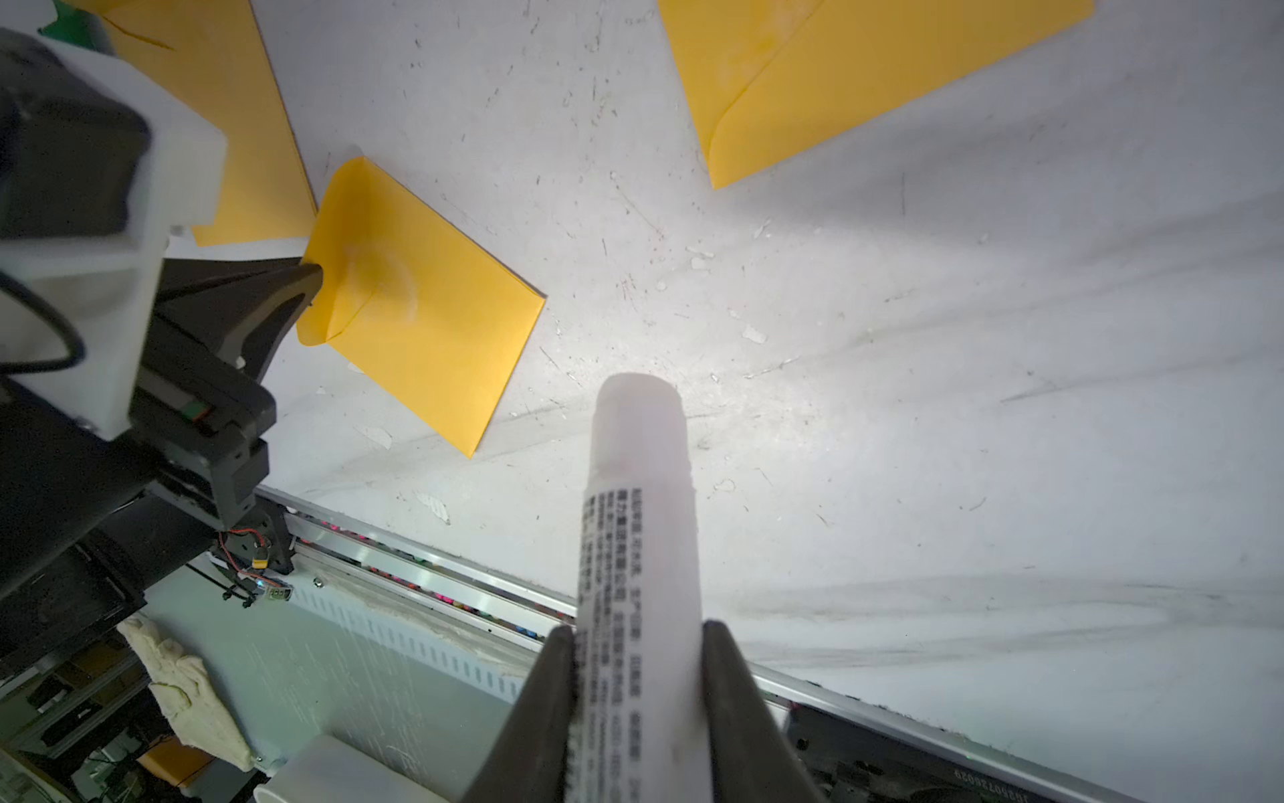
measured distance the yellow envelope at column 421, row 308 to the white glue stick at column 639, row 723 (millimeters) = 225
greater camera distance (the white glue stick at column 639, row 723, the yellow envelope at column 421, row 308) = yellow envelope
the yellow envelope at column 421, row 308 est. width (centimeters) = 11.7
